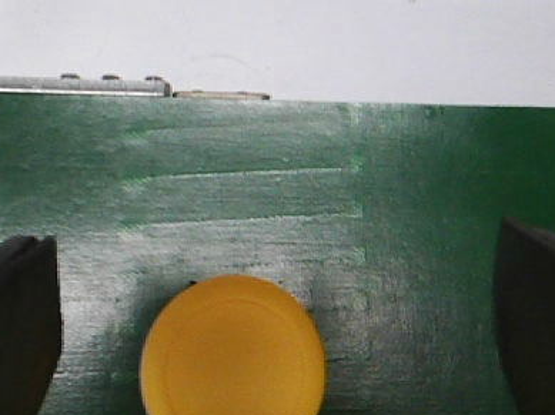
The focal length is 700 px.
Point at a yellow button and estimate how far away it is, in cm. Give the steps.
Position in the image: (234, 354)
Edge pixels: (140, 374), (324, 374)
Size in the image = 324 - 140 = 184 px
Actual size ≈ 4.0 cm
Depth = focal length · actual size / size in the image = 700 · 4.0 / 184 = 15.2 cm
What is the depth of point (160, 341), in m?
0.151
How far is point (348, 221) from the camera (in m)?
0.229
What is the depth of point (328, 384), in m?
0.215
